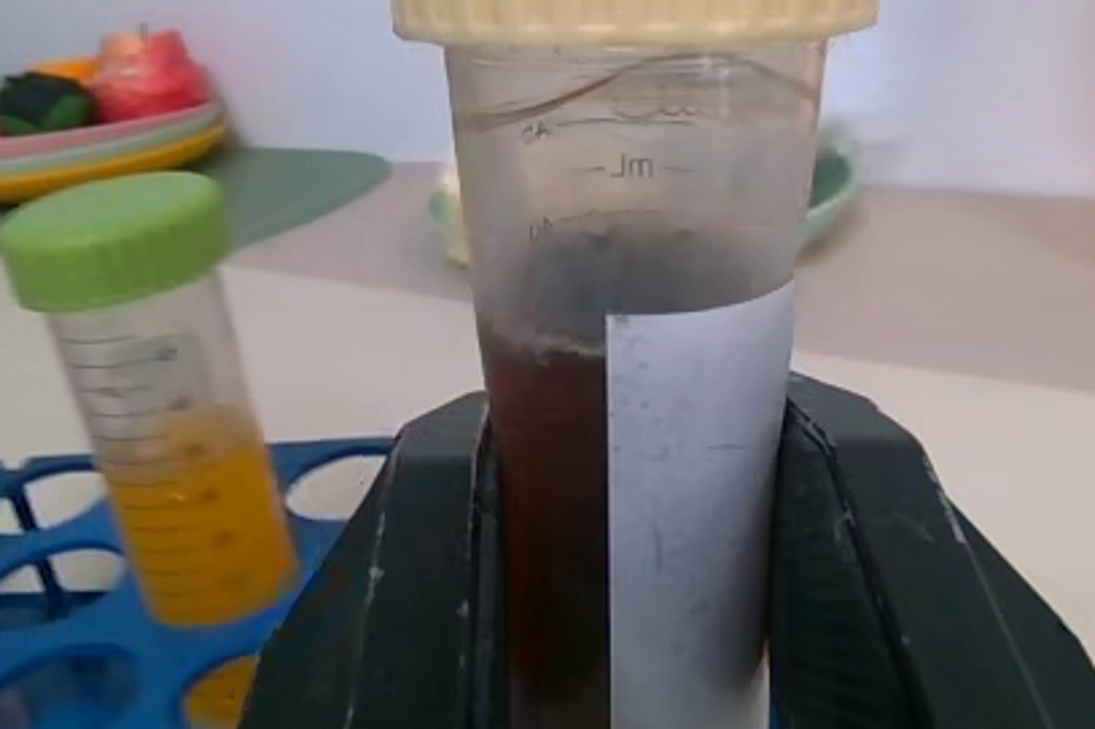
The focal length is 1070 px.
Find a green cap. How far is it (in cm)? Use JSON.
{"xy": [119, 240], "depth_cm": 15.4}
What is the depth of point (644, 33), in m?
0.06
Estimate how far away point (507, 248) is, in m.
0.07
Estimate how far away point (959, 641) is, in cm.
6.1
